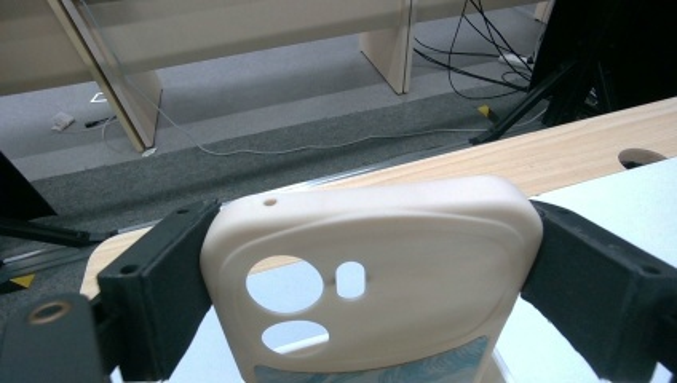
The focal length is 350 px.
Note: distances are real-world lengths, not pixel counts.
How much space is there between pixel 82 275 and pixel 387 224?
1401mm

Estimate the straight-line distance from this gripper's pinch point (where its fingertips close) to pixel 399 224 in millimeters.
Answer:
36

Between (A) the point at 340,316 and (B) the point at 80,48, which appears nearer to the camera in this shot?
(A) the point at 340,316

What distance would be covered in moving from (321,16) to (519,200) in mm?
1463

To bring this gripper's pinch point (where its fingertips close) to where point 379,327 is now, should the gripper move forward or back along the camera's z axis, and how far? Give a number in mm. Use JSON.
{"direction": "back", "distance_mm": 23}

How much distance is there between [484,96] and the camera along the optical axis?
1.631 m

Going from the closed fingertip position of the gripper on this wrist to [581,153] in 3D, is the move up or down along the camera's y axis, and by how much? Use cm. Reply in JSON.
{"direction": "up", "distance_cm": 4.8}

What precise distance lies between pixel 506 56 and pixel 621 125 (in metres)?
1.644

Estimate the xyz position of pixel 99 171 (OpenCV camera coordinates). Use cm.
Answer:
(-99.3, -8.4, 143.6)

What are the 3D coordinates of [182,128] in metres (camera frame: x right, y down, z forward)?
(-0.726, -0.297, 1.620)

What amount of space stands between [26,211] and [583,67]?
202.2 cm

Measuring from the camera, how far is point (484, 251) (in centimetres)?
8.3

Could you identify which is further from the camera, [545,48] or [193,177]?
[193,177]

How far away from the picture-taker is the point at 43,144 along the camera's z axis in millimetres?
1599

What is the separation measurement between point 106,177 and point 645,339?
1679 millimetres

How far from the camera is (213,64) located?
2.071m

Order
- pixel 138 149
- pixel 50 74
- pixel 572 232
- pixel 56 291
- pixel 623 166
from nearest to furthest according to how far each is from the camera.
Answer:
1. pixel 572 232
2. pixel 623 166
3. pixel 56 291
4. pixel 50 74
5. pixel 138 149

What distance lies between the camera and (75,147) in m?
1.561

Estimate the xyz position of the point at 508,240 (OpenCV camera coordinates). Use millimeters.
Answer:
(41, 12, 82)

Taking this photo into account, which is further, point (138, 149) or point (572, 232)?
point (138, 149)

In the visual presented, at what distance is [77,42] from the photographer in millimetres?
1180

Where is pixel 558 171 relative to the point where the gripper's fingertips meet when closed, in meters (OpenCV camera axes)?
(0.217, -0.028, 0.240)

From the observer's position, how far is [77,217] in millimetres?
1268

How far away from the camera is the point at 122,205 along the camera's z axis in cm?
129.6

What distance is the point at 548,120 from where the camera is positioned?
53.93 inches

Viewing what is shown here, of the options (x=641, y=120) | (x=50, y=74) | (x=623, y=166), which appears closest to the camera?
(x=623, y=166)

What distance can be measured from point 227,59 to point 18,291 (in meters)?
1.543
